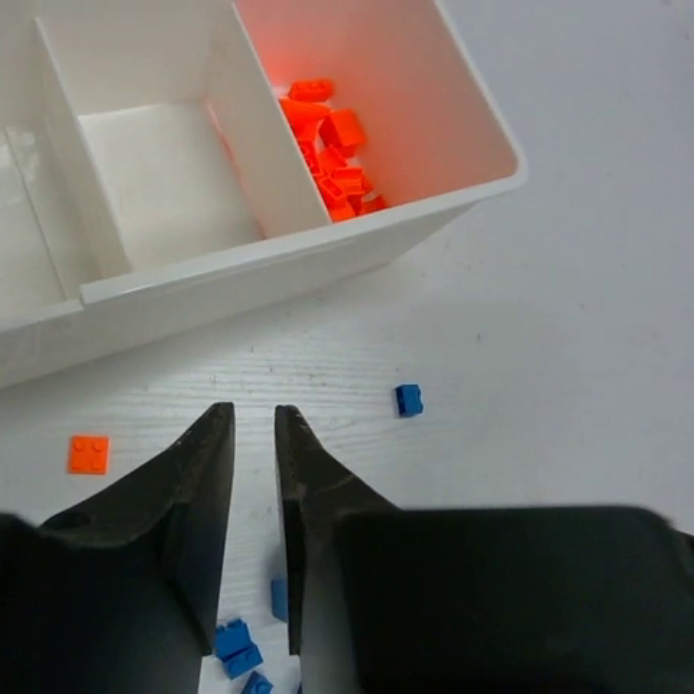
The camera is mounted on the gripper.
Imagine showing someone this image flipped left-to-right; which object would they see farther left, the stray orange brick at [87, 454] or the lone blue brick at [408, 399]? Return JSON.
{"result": "the lone blue brick"}
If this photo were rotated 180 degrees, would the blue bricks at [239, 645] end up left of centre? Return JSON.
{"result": "no"}
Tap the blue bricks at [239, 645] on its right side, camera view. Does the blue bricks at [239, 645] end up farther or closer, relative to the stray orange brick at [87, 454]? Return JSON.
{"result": "closer"}
